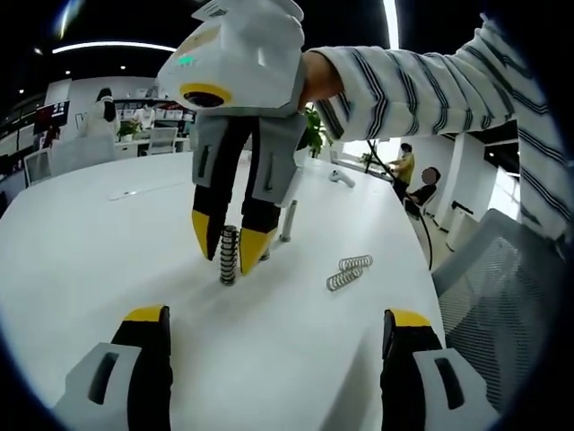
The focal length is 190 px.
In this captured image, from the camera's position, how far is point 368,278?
0.706 feet

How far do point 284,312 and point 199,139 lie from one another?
162 millimetres

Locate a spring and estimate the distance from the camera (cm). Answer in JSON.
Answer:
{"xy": [228, 254], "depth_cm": 15.3}

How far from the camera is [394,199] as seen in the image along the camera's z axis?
2.556 ft

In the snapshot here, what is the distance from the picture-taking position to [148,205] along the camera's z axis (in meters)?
0.285

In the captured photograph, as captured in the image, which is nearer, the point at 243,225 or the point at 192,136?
the point at 243,225

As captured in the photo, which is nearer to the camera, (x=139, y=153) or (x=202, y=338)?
(x=202, y=338)

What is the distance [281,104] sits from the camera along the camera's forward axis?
0.088 m

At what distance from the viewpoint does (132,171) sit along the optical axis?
47.1 cm

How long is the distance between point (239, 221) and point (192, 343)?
8.33 inches

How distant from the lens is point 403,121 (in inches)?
4.97

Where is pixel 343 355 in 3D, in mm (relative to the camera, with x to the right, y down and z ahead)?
(48, 104, 117)

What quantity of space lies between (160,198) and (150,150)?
2841 millimetres

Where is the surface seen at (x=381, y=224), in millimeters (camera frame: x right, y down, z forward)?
(238, 4, 411)

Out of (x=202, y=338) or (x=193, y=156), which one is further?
(x=193, y=156)

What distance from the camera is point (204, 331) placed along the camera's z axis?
4.64 inches

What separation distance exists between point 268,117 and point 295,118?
0.060ft

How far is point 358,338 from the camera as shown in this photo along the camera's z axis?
0.133 m
